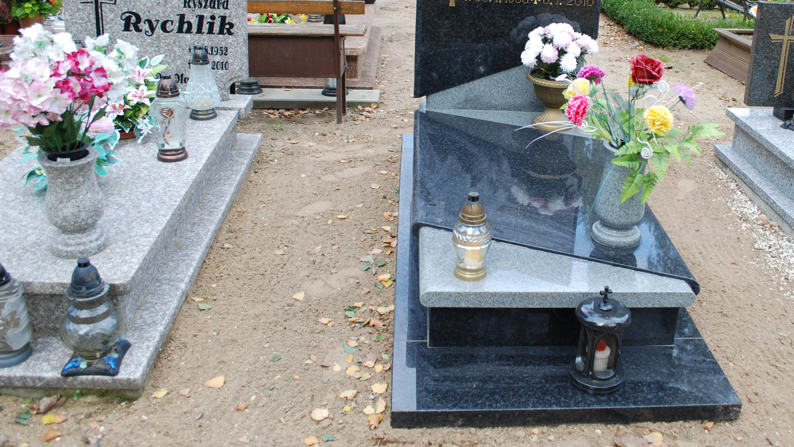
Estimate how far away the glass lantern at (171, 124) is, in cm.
315.1
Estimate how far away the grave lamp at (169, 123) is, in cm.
315.1
